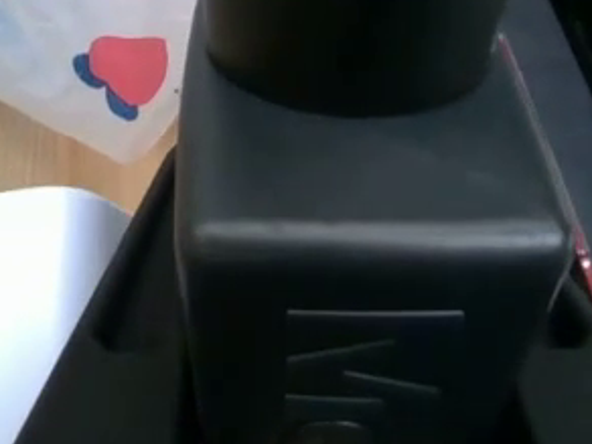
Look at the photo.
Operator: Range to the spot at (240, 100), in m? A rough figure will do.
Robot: About 0.07 m.
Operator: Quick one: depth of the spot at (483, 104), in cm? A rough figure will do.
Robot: It's roughly 7 cm from the lens.
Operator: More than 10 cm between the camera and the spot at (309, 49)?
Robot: No
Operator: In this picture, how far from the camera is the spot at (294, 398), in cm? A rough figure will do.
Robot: Somewhere near 7 cm.
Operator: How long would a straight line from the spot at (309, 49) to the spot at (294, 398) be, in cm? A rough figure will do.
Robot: About 4 cm apart.
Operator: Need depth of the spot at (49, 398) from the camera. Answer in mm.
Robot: About 70 mm.
